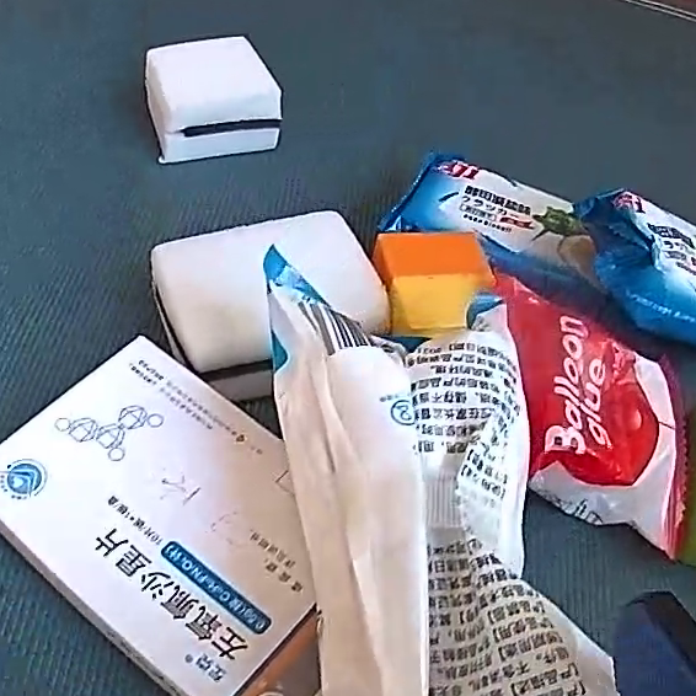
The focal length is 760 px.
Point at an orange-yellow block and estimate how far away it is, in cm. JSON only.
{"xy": [435, 273], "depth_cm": 21.5}
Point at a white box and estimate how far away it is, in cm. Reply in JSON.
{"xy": [149, 501], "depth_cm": 17.2}
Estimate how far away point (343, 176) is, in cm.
29.1
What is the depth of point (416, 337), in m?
0.20
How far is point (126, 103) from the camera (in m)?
0.31
